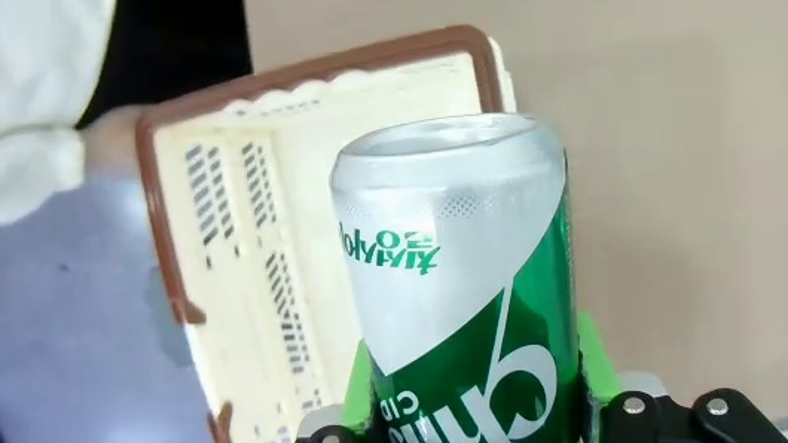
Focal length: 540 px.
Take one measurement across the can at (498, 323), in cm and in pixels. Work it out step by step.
Real size ≈ 4.6 cm
Edges: (365, 339), (575, 314)
Apparent size = sqrt((575 - 365)^2 + (339 - 314)^2) = 211 px
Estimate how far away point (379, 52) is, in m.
0.301
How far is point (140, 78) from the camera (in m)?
0.564
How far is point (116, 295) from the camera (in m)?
1.448
